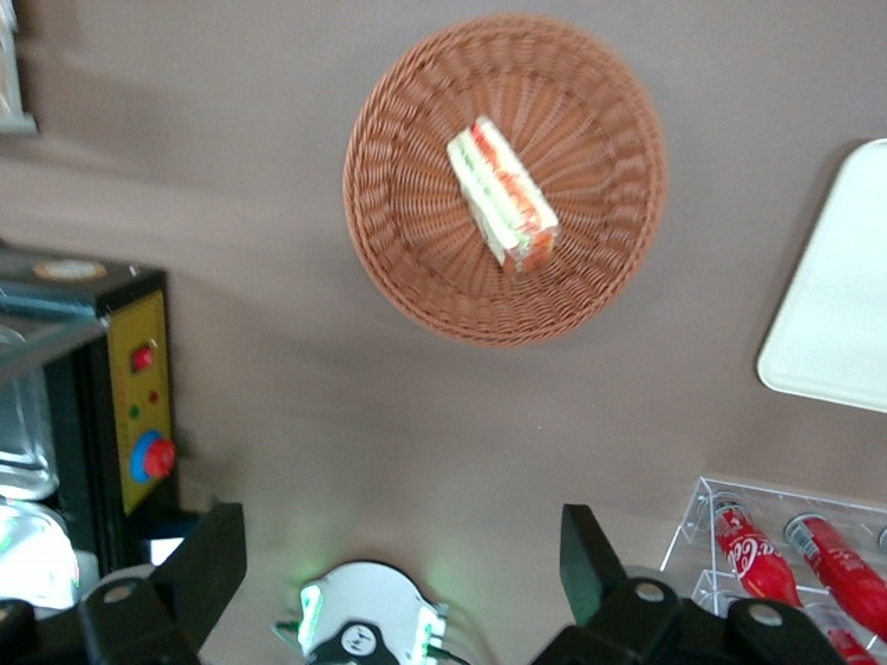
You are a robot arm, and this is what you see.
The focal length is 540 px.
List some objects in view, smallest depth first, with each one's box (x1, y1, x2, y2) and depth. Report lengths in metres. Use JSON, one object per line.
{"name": "wrapped sandwich", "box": [448, 116, 559, 274], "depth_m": 0.433}
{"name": "round wicker basket", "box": [344, 14, 667, 346], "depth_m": 0.506}
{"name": "black and yellow machine", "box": [0, 247, 187, 610], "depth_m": 0.527}
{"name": "red soda bottle", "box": [711, 492, 801, 608], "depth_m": 0.545}
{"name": "red soda bottle", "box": [784, 514, 887, 640], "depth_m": 0.558}
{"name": "white tray", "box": [758, 139, 887, 411], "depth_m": 0.571}
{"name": "clear plastic bin", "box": [661, 478, 887, 664], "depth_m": 0.683}

